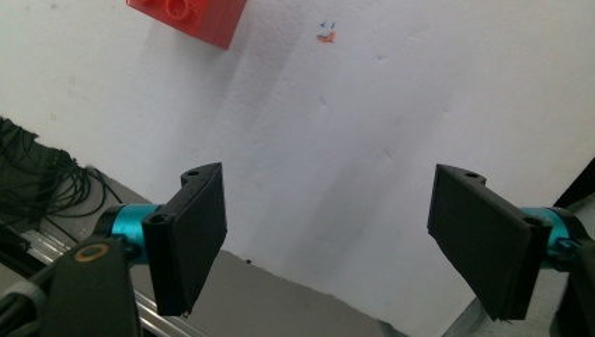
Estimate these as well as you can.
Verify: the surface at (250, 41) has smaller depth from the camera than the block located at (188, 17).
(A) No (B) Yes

(A)

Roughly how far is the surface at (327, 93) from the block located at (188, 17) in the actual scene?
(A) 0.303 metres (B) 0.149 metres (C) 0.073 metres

(C)

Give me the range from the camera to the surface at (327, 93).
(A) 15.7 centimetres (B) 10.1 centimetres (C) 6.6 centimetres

(A)

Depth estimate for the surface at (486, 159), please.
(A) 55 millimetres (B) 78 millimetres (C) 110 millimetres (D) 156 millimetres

(D)

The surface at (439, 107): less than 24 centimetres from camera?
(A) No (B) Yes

(B)

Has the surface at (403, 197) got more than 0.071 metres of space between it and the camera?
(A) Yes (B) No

(A)

